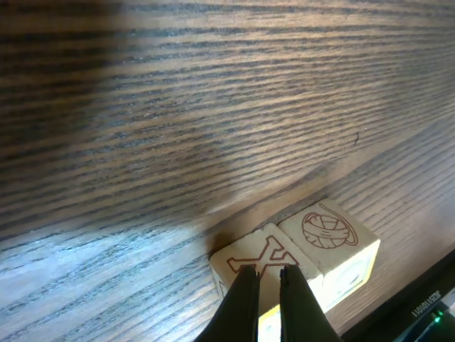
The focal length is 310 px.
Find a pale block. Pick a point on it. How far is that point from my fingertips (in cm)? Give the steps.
Where the fingertips would meet: at (263, 281), depth ≈ 9.5 cm
Pale block: at (334, 238), depth ≈ 12.1 cm
Forward = object depth − fingertip depth = 12.1 − 9.5 = 2.6 cm
Right of the fingertips ≈ 2.8 cm
Down from the fingertips ≈ -0.7 cm
Distance = √(forward² + right² + down²) = √(2.6² + 2.8² + (-0.7)²) = 3.9 cm
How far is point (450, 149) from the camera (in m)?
0.20
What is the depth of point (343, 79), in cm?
10.7
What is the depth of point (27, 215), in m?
0.07
